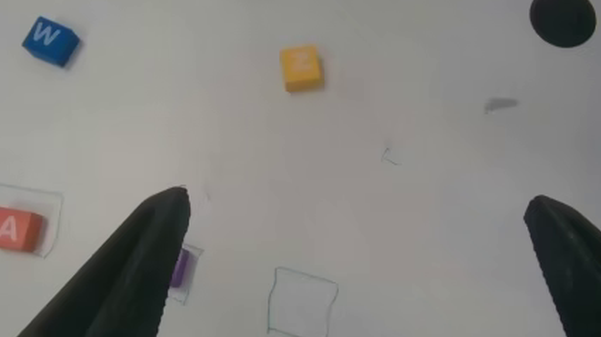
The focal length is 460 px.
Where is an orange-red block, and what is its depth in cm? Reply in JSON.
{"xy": [16, 226], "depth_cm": 33.8}
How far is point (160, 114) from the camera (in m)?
0.37
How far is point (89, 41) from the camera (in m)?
0.38
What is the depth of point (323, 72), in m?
0.38
